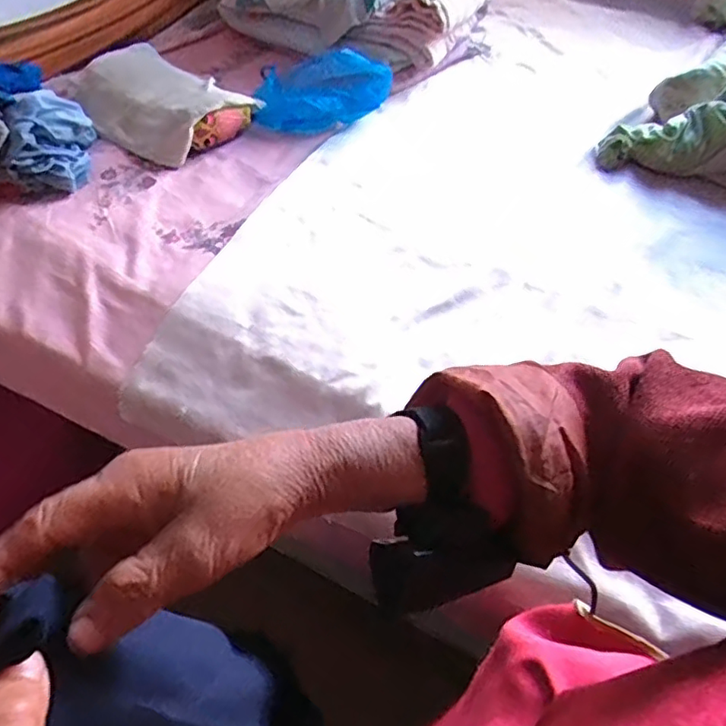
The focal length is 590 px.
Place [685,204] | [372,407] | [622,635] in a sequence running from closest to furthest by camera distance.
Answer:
[622,635], [372,407], [685,204]

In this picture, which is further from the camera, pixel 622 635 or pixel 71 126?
pixel 71 126

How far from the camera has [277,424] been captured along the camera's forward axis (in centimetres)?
73.2

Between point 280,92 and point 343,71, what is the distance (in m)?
0.139

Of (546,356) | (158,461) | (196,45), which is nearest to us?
(158,461)

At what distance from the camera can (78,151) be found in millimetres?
998

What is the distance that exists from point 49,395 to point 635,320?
2.870 ft

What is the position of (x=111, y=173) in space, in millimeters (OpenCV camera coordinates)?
(-434, -327, 1016)

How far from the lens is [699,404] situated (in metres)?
0.281

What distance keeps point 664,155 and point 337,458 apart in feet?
3.711

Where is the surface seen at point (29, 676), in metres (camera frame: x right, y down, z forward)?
(-0.108, 0.102, 0.194)

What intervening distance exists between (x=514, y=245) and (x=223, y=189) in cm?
49.6

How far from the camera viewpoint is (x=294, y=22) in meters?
1.275

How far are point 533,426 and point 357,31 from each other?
4.014ft

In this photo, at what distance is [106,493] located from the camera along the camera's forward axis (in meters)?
0.225

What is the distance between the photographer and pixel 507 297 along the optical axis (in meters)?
0.880

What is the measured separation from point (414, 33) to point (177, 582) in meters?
1.263

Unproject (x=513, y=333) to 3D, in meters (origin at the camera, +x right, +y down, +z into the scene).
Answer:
(0.215, -0.042, 0.839)

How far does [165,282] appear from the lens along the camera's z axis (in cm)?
84.5

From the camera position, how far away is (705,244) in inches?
38.82

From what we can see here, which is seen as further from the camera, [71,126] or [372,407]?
[71,126]

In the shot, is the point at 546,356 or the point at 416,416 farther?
the point at 546,356

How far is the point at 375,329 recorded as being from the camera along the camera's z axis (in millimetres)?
811
